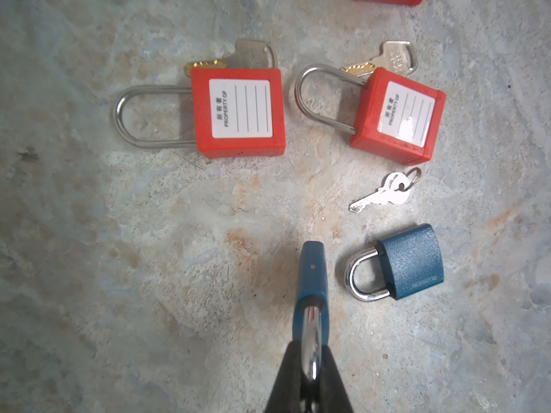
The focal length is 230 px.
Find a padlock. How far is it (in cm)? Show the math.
Position in the image: (407, 253)
Edges: (345, 284), (439, 251)
Apparent size = √((439 - 345)² + (284 - 251)²) = 100 px
Physical size ≈ 6.3 cm
Distance from the camera = focal length · physical size / apparent size = 230 · 6.3 / 100 = 14.5 cm
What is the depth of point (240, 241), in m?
0.14
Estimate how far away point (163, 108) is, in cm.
13.2
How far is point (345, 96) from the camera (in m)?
0.15
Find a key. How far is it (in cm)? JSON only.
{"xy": [396, 59], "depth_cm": 14.8}
